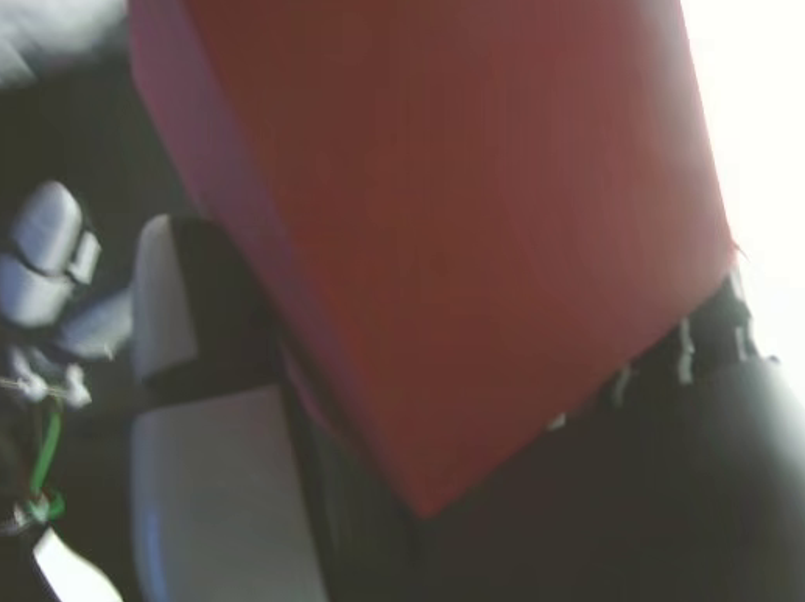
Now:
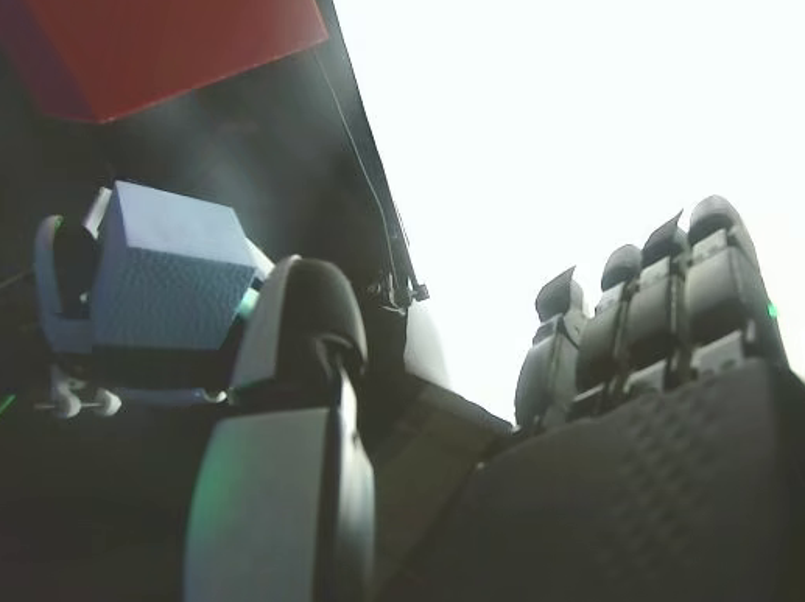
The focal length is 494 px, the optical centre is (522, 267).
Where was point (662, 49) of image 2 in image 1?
out of view
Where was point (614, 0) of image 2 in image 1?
out of view
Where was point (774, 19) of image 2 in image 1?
out of view
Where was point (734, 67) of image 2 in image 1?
out of view
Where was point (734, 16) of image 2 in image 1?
out of view
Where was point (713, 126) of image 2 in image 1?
out of view
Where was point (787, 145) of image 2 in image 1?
out of view
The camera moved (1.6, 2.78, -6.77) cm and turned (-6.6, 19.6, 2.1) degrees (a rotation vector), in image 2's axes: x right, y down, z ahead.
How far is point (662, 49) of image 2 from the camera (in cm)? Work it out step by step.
In image 1: out of view, so can't triangulate
Estimated depth: about 32.2 cm
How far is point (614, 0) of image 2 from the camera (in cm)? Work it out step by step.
In image 1: out of view, so can't triangulate
Estimated depth: about 31.9 cm
